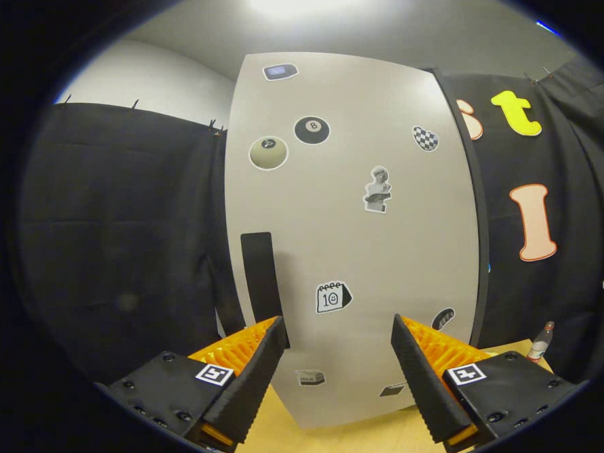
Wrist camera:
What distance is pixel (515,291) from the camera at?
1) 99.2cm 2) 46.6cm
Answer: 2)
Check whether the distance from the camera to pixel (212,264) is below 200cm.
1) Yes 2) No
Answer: 1)
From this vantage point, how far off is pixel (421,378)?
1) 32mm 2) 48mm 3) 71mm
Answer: 3)
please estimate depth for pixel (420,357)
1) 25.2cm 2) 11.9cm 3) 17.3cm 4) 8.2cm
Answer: 4)
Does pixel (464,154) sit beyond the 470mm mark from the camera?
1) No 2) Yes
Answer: 1)
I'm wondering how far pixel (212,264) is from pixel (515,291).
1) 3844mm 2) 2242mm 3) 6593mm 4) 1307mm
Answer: 4)
